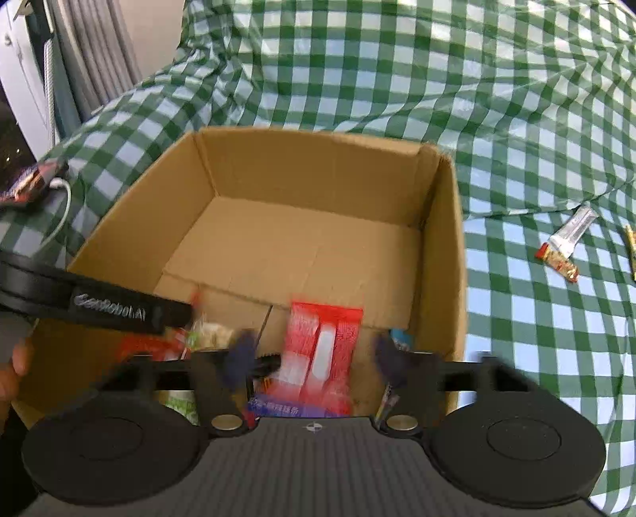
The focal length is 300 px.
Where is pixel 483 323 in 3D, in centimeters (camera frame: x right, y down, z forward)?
(17.2, 5.8, 26.5)

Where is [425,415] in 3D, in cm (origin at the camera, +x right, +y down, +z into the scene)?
(2.5, 3.4, 5.9)

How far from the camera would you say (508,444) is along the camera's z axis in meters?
0.042

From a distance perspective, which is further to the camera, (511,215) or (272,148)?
(511,215)

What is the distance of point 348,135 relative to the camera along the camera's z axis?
26.3 cm

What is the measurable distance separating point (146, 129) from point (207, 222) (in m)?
0.177

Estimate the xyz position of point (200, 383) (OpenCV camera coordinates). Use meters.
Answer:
(-0.031, 0.032, 0.071)

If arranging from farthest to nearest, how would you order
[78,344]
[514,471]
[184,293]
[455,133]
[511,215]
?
[455,133], [511,215], [184,293], [78,344], [514,471]

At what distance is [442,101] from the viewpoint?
365 millimetres

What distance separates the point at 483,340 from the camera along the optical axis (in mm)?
254

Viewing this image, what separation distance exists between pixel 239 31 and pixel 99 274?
1.647ft

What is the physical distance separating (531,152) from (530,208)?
0.335 feet

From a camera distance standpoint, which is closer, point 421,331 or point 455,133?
point 421,331

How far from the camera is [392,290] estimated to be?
0.880 feet

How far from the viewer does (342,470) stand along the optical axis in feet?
0.143

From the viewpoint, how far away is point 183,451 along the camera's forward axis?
0.146 ft

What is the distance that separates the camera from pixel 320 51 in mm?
428

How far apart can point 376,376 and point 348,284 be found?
0.091 m

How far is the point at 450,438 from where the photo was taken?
0.048m

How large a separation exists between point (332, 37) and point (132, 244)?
0.459 meters

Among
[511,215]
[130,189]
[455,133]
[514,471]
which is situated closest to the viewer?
[514,471]

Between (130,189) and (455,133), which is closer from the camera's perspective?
(130,189)

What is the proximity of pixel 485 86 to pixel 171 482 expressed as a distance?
0.523 m
